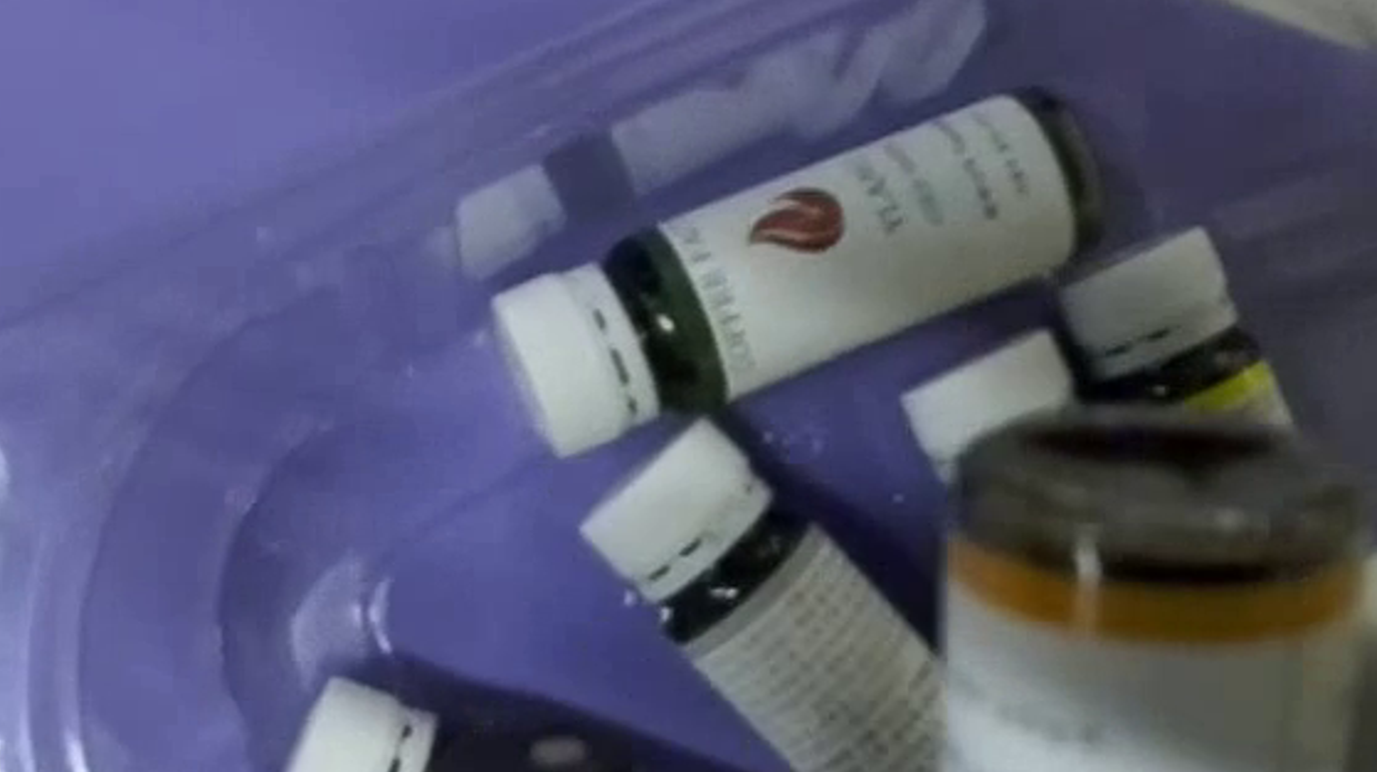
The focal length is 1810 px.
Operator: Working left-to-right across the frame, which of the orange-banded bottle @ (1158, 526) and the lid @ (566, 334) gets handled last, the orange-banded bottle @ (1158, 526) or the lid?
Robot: the orange-banded bottle
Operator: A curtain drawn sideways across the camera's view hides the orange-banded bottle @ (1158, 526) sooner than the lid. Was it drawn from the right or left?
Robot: right
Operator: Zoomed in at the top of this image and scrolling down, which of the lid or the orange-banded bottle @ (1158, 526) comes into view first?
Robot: the lid
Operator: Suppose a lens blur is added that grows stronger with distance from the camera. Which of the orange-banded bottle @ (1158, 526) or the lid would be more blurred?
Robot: the lid
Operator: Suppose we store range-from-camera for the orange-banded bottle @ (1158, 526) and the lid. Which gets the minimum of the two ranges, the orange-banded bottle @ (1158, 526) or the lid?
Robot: the orange-banded bottle
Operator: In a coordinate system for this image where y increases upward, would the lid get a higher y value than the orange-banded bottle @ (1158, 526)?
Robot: yes
